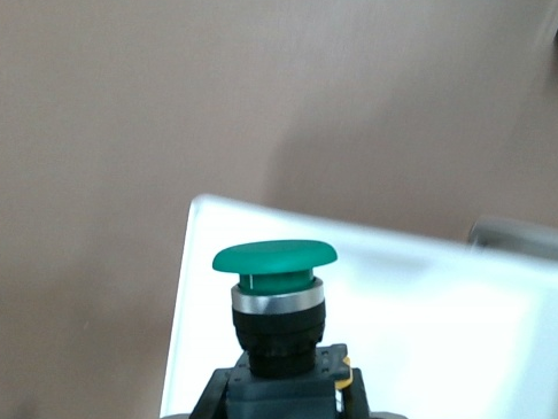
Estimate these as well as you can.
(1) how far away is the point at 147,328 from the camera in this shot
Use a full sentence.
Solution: From the lens, the point at 147,328 is about 33.9 centimeters away.
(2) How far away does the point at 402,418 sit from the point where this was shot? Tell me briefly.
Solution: The depth of the point at 402,418 is 12.0 centimeters.
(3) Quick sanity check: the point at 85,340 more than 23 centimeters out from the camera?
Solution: Yes
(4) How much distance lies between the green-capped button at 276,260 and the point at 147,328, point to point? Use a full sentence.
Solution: The direct distance between the green-capped button at 276,260 and the point at 147,328 works out to 24.2 centimeters.
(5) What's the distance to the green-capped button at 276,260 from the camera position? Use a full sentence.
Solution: Along the camera's viewing axis, the green-capped button at 276,260 is 13.1 centimeters out.
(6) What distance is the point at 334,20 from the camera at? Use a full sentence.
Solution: The estimated depth of the point at 334,20 from the camera is 30.5 centimeters.
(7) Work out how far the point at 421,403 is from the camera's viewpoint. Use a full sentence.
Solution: The estimated depth of the point at 421,403 from the camera is 29.2 centimeters.
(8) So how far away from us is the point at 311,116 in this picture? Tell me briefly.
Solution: The point at 311,116 sits 31.3 centimeters from the camera.
